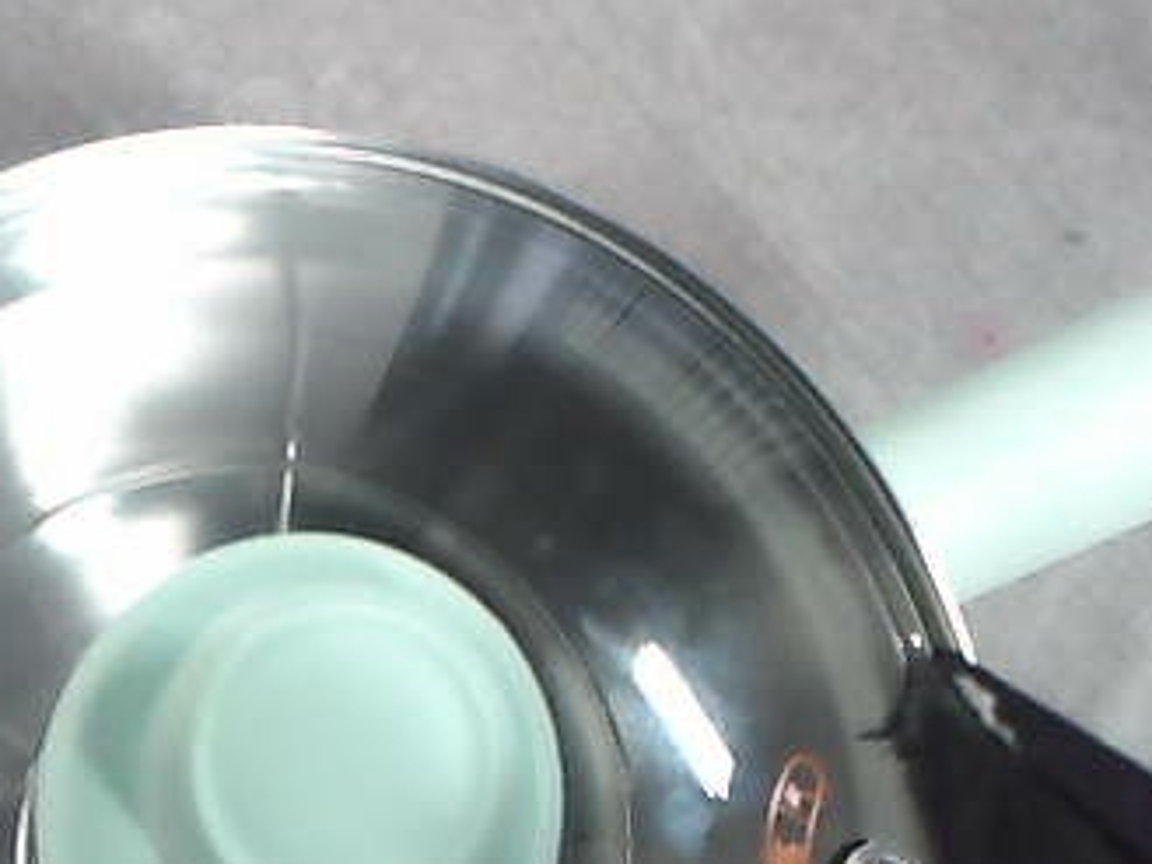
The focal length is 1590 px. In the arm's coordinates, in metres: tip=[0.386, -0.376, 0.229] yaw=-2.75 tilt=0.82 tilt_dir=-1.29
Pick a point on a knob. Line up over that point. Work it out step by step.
Knob: pixel (299, 799)
Going straight down, the gripper lands at: (419, 732)
Gap right in the picture ≈ -0.010 m
Gap up in the picture ≈ -0.006 m
Picture right, in the arm's axes = (cos(yaw), sin(yaw)) = (cos(-2.75), sin(-2.75)) = (-0.924, -0.382)
Picture up, in the arm's axes = (-sin(yaw), cos(yaw)) = (0.382, -0.924)
Move = gap right · picture right + gap up · picture up = -0.010 · (-0.924, -0.382) + (-0.006) · (0.382, -0.924) = (0.007, 0.009) m
New position = tip + move = (0.386, -0.376) + (0.007, 0.009) = (0.393, -0.367) m
Distance to move = √(0.007² + 0.009²) = 0.011 m
Lined up already (within 0.02 m)? 0.011 < 0.02, so yes
